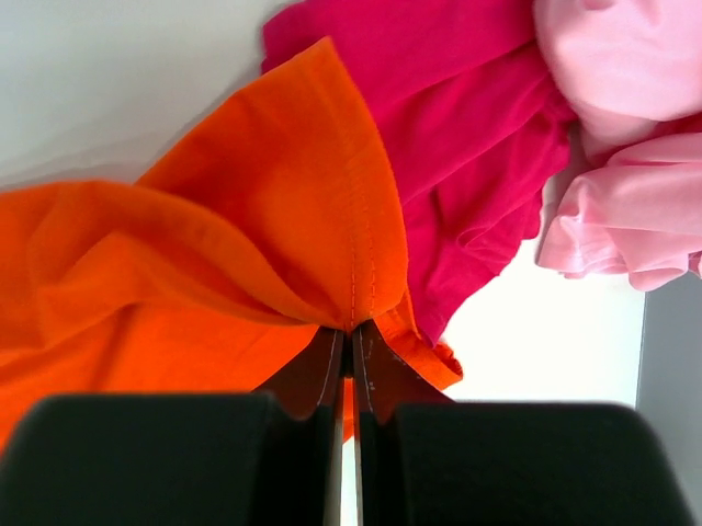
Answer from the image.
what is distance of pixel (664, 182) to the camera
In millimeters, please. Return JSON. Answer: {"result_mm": 238}
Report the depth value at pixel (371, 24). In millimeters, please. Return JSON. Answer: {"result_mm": 202}
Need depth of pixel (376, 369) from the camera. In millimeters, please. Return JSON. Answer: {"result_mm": 92}
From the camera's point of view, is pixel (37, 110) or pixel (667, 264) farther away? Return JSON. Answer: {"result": "pixel (667, 264)"}
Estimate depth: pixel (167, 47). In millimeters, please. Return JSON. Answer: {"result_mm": 203}
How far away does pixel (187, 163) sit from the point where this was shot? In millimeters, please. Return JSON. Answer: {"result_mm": 209}
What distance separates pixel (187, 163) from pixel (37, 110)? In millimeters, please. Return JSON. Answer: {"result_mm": 68}
